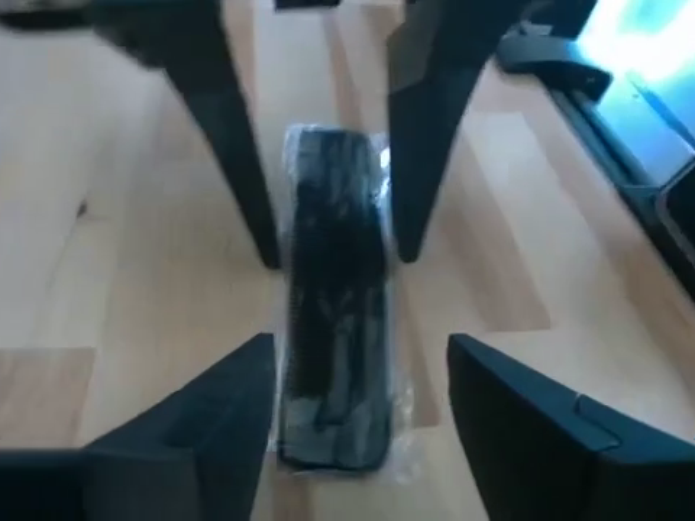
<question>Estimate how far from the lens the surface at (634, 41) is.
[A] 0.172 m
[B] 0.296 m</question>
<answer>B</answer>
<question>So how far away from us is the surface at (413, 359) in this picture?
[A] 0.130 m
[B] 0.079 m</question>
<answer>A</answer>
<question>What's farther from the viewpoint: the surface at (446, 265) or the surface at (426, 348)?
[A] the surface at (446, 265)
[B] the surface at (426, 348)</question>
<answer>A</answer>
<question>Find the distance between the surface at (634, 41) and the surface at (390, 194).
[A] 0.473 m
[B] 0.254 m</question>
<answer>B</answer>
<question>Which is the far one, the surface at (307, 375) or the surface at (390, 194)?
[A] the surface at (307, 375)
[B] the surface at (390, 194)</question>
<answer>B</answer>
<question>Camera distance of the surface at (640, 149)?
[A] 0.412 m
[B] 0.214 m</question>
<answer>B</answer>
